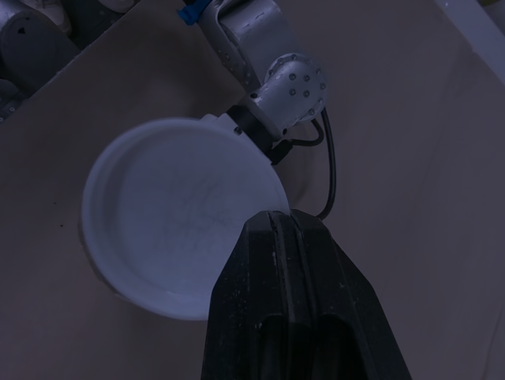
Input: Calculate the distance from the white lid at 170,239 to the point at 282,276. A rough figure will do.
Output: Around 54 millimeters.
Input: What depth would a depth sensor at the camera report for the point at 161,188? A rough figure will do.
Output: Around 103 millimeters.
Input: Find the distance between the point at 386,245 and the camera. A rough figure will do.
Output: Around 376 millimeters.
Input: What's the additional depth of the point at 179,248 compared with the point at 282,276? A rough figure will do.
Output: Around 42 millimeters.
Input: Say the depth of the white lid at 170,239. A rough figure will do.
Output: Around 105 millimeters.
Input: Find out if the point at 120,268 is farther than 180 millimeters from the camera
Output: No.
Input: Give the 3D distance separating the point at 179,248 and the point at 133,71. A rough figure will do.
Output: Around 227 millimeters.
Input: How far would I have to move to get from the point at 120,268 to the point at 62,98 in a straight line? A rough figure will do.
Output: Around 214 millimeters.
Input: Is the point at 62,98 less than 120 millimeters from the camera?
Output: No.
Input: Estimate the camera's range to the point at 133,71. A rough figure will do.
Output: Around 276 millimeters.
